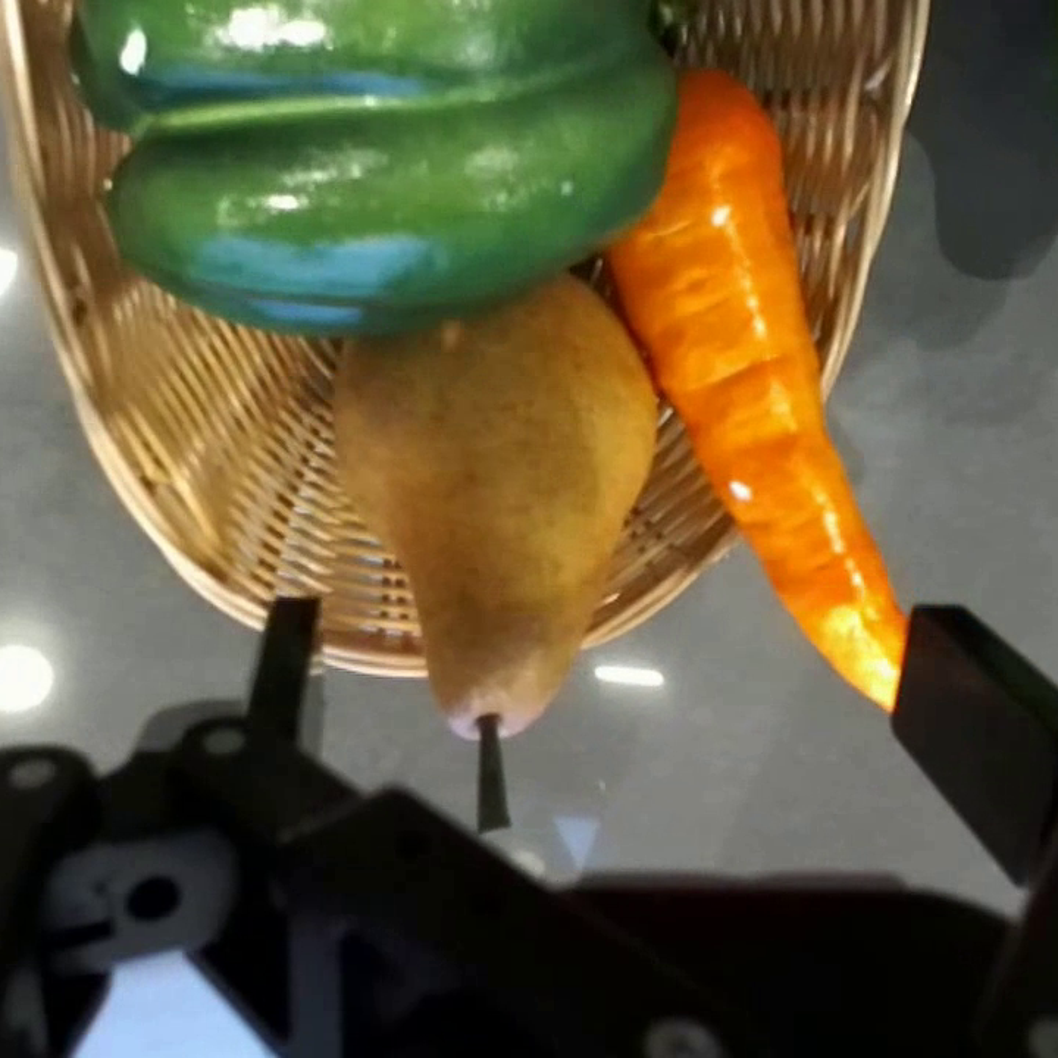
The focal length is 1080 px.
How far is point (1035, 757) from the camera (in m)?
0.13
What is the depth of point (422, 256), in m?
0.16
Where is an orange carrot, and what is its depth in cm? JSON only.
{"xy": [701, 262], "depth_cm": 19.1}
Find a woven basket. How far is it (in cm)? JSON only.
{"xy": [204, 394], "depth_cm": 22.3}
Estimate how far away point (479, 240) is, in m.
0.16
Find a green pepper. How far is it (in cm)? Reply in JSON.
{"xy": [400, 149], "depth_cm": 14.8}
